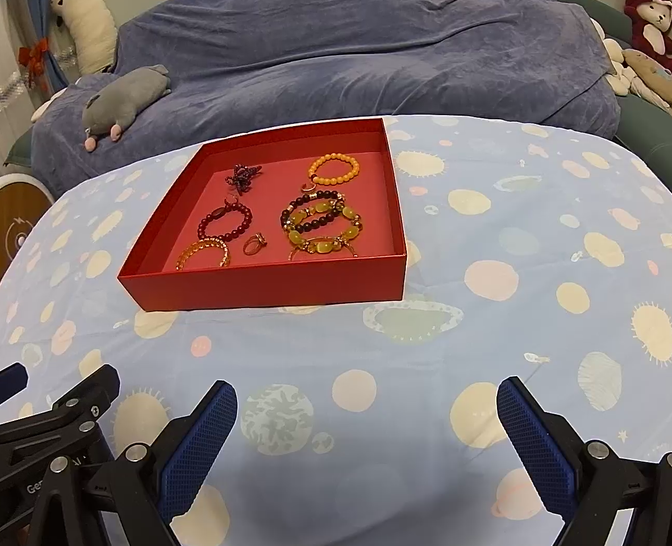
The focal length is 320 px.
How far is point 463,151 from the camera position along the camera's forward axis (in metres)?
0.390

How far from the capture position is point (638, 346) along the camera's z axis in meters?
0.178

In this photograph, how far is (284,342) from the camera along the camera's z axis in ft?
0.772

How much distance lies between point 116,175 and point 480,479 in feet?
2.373

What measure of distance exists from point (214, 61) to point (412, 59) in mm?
812

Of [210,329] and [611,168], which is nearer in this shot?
[210,329]

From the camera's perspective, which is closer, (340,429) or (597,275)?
(340,429)

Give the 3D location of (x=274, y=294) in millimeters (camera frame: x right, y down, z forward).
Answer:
(-47, 16, 243)

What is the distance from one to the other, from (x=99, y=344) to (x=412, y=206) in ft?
1.155

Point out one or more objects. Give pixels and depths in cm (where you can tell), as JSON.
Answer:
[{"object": "orange bead bracelet", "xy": [335, 169]}, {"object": "red tray", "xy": [272, 288], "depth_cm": 23.8}, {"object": "dark tangled chain", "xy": [244, 174]}, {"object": "ring", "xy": [255, 242]}, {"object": "dark red bead bracelet", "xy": [224, 220]}]

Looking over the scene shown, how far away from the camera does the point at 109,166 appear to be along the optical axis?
2.962 ft

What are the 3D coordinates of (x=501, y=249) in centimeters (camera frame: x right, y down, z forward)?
(15.1, -2.4, 26.9)

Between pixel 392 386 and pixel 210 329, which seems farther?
pixel 210 329

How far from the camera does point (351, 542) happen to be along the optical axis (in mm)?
138

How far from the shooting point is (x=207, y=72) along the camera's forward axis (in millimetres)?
1118

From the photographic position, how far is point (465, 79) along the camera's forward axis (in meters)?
0.791

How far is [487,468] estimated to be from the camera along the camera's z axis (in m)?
0.154

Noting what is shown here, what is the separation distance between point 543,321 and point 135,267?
1.167 feet
